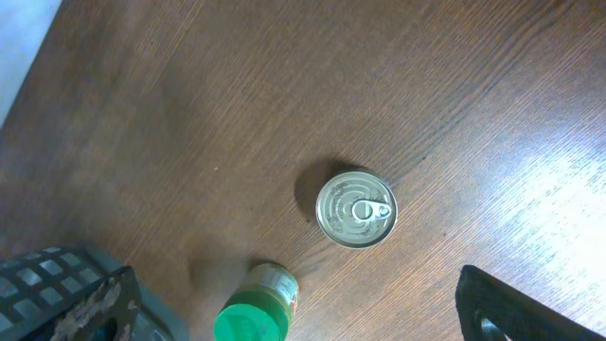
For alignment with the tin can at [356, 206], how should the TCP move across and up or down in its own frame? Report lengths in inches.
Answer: Right: 2.0 inches, then down: 3.2 inches.
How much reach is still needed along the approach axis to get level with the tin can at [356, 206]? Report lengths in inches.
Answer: 7.0 inches.
